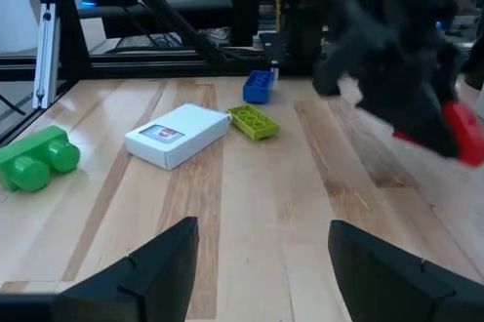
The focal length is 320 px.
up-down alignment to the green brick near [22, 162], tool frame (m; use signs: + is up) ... -0.024
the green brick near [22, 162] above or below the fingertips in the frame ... above
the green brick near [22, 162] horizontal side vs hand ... left
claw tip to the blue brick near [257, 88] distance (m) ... 0.318
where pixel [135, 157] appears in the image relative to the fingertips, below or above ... above
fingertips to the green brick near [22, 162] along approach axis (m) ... 0.151
